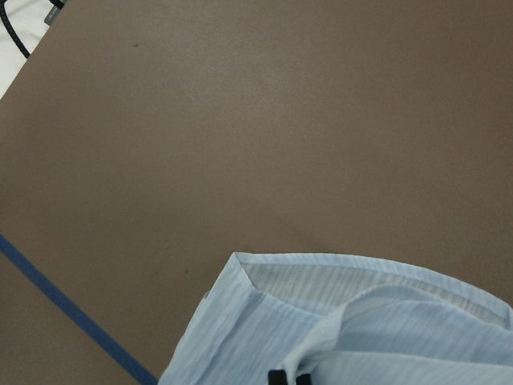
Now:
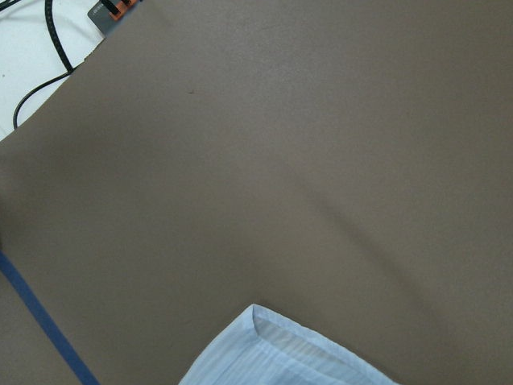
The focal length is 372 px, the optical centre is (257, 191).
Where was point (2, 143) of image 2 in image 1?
out of view
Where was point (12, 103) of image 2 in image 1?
out of view
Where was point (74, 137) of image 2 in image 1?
[41, 109]
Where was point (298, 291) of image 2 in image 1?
[263, 193]
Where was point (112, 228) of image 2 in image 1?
[88, 179]
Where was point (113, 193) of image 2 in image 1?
[84, 149]
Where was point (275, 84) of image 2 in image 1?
[210, 20]
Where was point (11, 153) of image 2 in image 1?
out of view
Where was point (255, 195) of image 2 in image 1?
[210, 118]
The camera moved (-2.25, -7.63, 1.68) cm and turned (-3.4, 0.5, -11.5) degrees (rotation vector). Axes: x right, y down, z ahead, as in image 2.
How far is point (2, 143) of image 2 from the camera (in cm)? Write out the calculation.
Same point in image 1: out of view, so can't triangulate
Estimated depth: about 28.0 cm
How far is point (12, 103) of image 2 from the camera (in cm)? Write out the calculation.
Same point in image 1: out of view, so can't triangulate
Estimated depth: about 39.8 cm
